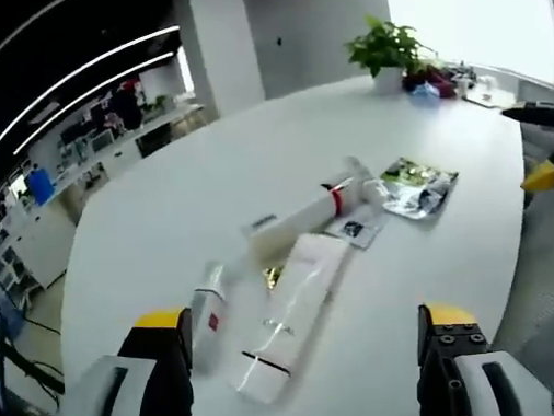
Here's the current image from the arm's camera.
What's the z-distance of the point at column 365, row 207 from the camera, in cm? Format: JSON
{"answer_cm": 30.1}
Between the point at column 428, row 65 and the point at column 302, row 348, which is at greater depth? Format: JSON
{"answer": "point at column 428, row 65"}
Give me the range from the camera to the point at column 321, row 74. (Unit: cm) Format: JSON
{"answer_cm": 251.9}
